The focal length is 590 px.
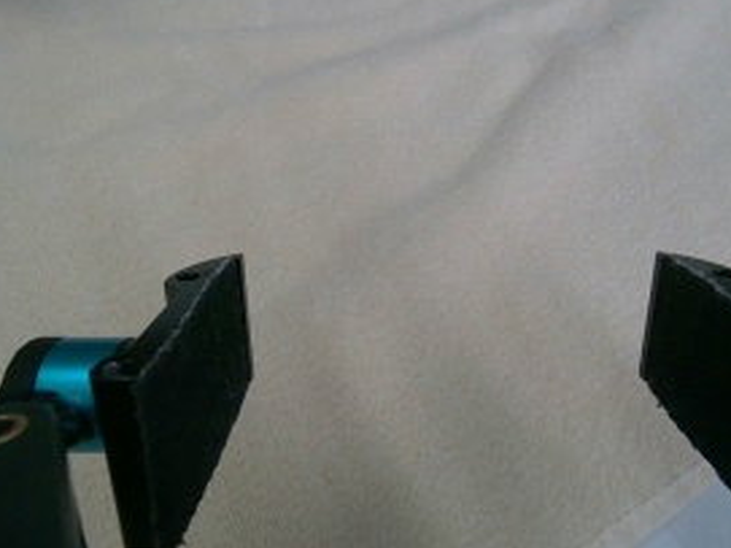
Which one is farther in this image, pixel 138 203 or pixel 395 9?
pixel 395 9

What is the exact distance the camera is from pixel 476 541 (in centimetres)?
13.0

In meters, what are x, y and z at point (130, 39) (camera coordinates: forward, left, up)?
(0.242, 0.096, 0.096)

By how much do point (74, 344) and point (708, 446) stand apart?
0.090 m

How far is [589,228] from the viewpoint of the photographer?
179 millimetres

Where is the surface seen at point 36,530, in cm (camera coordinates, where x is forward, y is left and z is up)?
(4.9, 2.7, -2.1)

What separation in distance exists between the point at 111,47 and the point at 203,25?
0.123 feet

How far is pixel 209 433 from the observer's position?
84mm

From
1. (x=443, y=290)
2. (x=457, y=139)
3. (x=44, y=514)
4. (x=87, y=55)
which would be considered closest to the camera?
(x=44, y=514)

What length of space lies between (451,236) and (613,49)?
0.393 feet

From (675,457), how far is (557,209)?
0.263ft

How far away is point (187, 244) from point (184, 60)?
0.093 m

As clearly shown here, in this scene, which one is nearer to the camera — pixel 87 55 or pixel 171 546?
pixel 171 546

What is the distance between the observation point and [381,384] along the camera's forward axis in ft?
0.499

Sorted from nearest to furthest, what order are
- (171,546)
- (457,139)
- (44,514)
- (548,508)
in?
(44,514)
(171,546)
(548,508)
(457,139)

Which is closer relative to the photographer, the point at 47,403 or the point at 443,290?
the point at 47,403

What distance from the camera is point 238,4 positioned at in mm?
255

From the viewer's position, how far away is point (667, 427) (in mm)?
143

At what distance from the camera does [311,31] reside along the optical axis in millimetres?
242

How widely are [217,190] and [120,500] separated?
5.38 inches

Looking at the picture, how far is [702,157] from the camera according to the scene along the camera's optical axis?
195 millimetres

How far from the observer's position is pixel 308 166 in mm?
198

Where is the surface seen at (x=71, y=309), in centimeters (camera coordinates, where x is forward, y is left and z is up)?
(16.8, 8.3, -1.0)
